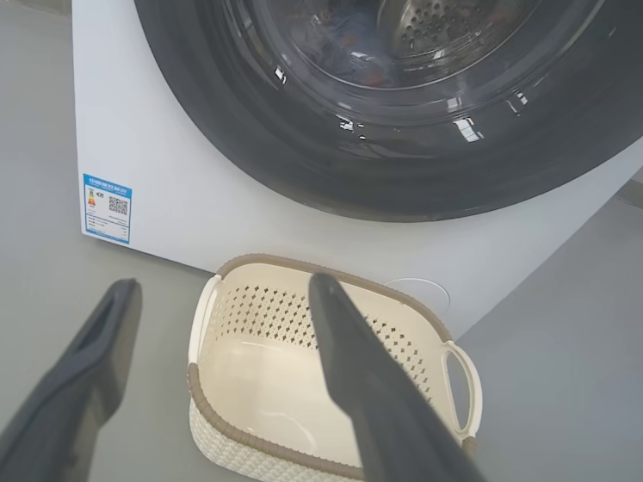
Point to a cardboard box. No cardboard box in view, so I can't say.
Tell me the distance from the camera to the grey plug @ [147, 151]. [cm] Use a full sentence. I can't answer that: there isn't a grey plug in the photo.
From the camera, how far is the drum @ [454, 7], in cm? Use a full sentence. The camera sees the drum @ [454, 7] at a depth of 37.7 cm.
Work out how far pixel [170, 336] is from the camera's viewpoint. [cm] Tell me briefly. In camera coordinates, pixel [170, 336] has a depth of 51.9 cm.
